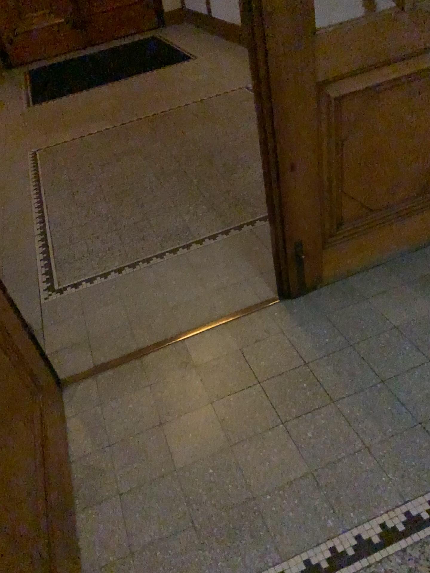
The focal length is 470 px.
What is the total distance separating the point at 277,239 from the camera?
196 cm

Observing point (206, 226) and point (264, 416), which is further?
point (206, 226)

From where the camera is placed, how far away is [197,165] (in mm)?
3471

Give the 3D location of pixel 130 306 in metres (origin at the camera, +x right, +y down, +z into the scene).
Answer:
(-0.41, 0.13, 2.33)

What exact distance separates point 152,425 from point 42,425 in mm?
405

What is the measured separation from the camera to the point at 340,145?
180 centimetres

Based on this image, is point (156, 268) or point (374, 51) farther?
point (156, 268)

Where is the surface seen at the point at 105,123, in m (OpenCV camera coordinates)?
(-1.07, -1.55, 4.66)

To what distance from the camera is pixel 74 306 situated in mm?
2418

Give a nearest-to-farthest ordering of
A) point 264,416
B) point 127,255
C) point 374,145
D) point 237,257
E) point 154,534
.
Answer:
point 154,534
point 264,416
point 374,145
point 237,257
point 127,255

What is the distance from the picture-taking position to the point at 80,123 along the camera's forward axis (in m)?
4.81

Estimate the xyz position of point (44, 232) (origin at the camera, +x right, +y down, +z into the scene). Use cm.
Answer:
(-111, -31, 310)

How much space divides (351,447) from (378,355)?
1.35 ft

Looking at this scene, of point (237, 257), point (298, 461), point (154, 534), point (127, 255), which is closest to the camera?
point (154, 534)

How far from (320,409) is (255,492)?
379 millimetres

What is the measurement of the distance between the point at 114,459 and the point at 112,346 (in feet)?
1.88

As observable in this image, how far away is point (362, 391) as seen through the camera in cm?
171

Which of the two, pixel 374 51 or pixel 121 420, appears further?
pixel 121 420

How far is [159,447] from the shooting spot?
1.68m

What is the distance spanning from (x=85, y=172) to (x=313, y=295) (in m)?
2.36

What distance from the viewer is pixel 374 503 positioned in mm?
1396

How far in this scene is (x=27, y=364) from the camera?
1.56 metres

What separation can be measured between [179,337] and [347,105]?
116 cm
